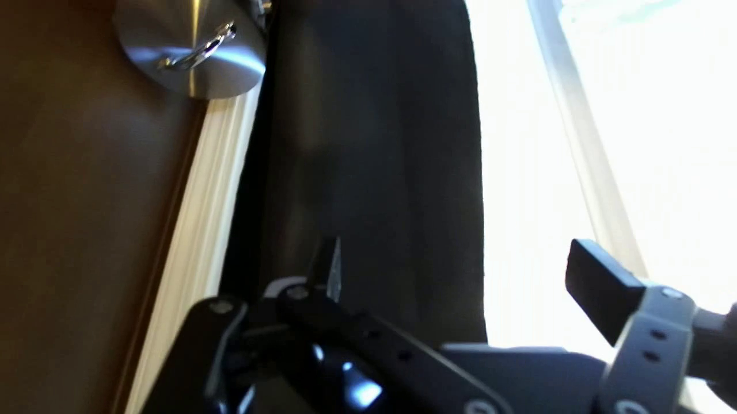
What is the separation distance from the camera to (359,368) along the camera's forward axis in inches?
3.35

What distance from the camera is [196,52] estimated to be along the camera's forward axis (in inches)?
20.72

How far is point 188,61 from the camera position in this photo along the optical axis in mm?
537

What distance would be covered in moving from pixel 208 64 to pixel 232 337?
0.537 m

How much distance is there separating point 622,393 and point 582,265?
8.2cm

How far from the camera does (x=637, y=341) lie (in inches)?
3.51

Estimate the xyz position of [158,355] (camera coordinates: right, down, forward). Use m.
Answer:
(-0.259, 0.179, 0.515)

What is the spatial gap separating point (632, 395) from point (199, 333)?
88mm

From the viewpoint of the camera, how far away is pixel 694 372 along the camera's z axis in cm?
11.4

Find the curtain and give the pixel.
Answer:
(373, 149)

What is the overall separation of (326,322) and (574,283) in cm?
10.1

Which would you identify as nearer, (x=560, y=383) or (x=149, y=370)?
(x=560, y=383)

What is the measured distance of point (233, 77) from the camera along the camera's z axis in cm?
58.2

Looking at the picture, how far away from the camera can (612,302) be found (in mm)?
130

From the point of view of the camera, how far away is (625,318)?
0.408 ft

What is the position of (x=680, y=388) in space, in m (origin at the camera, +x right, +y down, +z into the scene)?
(0.054, 0.032, 0.075)

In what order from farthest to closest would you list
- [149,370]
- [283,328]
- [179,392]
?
[149,370] → [283,328] → [179,392]

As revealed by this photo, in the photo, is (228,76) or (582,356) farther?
(228,76)
